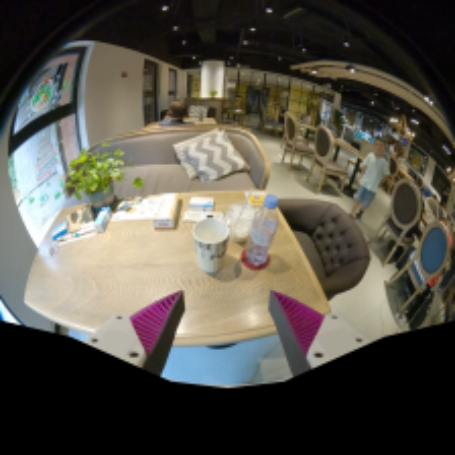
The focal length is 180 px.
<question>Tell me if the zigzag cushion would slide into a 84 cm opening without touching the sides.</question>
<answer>yes</answer>
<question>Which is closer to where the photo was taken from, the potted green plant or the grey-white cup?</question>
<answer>the grey-white cup</answer>
